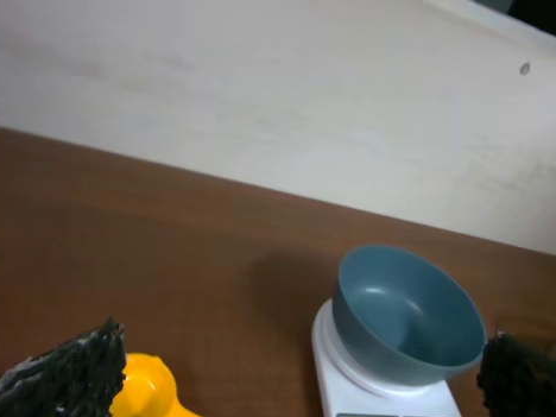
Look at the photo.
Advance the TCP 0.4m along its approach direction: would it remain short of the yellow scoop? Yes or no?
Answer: No
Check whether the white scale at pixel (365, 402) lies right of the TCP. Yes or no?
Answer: Yes
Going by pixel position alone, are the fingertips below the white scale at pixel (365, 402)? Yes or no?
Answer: No.
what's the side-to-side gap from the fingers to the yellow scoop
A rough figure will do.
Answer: Probably 0.14m left.
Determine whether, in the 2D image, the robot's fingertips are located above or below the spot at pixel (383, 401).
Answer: The robot's fingertips appear above the spot at pixel (383, 401) in the 2D image.
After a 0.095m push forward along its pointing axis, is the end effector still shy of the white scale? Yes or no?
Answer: Yes
